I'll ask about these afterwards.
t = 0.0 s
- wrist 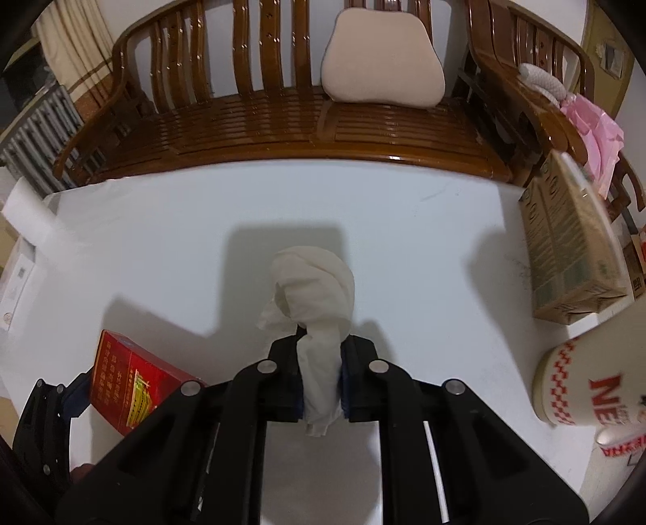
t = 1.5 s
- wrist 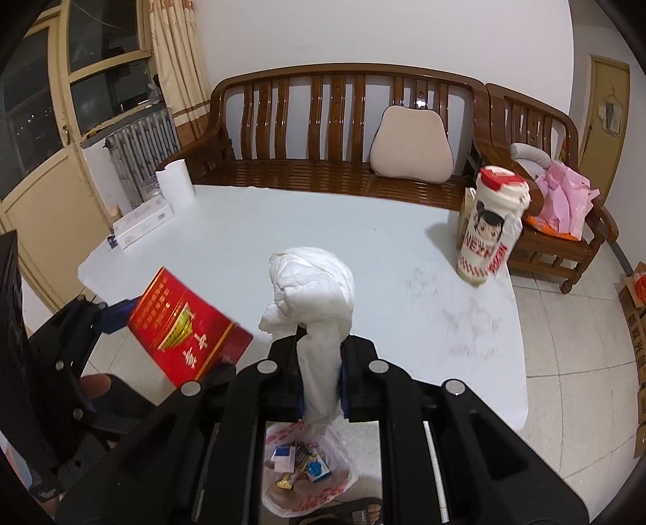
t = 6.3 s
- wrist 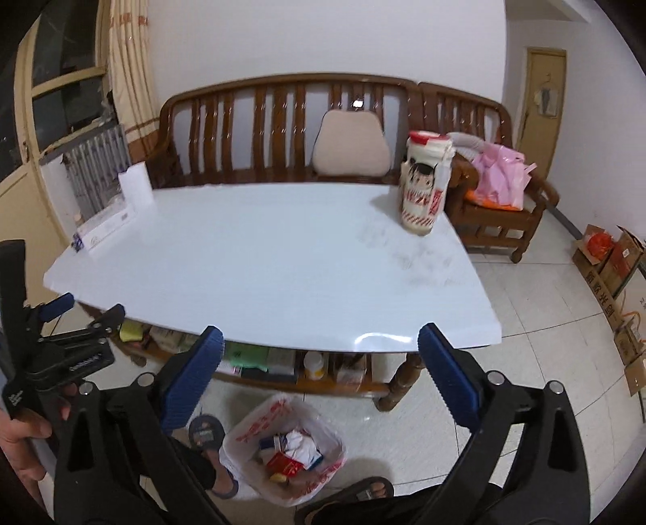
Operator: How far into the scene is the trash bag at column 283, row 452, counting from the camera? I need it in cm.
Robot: Roughly 49.6 centimeters.
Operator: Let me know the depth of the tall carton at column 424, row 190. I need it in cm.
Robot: Roughly 40.3 centimeters.
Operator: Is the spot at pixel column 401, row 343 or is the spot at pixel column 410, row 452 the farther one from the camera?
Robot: The spot at pixel column 410, row 452.
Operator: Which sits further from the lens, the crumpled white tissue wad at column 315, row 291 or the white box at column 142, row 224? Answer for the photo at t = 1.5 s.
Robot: The white box.
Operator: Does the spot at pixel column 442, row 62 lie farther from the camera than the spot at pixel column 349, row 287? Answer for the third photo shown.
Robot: Yes.
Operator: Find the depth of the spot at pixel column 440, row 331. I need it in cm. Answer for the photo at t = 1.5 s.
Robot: Roughly 32.5 centimeters.
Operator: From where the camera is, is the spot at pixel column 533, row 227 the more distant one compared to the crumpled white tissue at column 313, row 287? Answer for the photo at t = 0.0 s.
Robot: Yes.
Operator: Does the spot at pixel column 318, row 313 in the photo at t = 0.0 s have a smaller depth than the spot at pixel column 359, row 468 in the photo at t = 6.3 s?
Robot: Yes.
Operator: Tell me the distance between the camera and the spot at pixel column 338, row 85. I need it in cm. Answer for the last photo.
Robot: Roughly 119.8 centimeters.
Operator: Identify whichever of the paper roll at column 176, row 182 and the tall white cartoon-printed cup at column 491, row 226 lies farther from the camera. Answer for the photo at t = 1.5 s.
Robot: The paper roll.
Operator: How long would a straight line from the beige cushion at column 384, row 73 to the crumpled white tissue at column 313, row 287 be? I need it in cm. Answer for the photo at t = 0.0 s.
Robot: Roughly 81.3 centimeters.
